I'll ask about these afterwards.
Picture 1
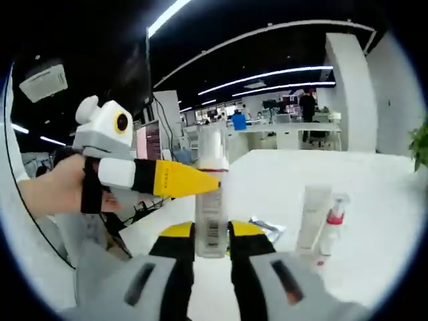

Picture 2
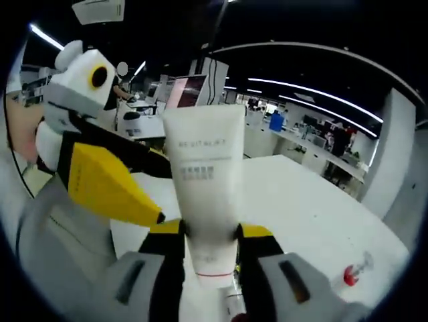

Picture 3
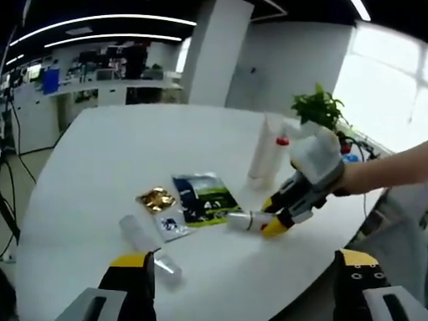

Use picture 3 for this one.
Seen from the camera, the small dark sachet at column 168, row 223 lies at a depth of 0.28 m.
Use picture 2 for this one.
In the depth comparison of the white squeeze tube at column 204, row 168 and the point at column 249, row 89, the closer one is the white squeeze tube at column 204, row 168.
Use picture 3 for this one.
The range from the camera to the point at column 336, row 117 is 0.91 m.
